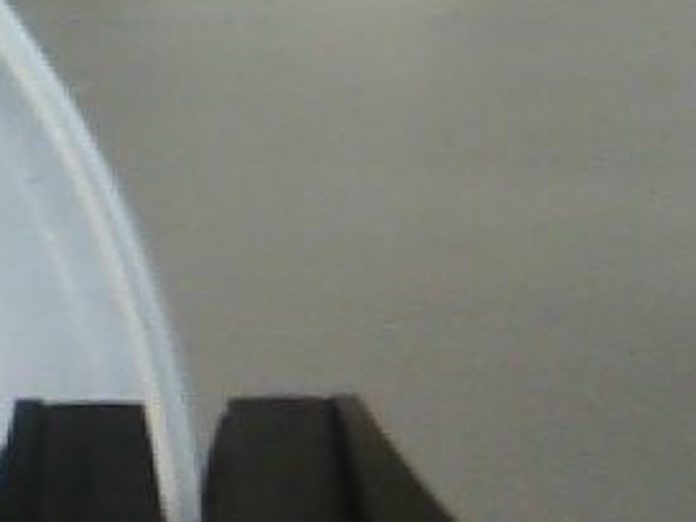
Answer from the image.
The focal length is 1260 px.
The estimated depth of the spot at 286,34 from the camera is two hundred sixty-six centimetres.
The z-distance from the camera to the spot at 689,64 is two hundred thirty-five centimetres.
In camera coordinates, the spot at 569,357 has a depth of one hundred sixty-nine centimetres.
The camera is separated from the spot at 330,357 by one hundred seventy-three centimetres.
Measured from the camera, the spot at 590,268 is one hundred eighty-five centimetres away.
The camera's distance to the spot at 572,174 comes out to two hundred seven centimetres.
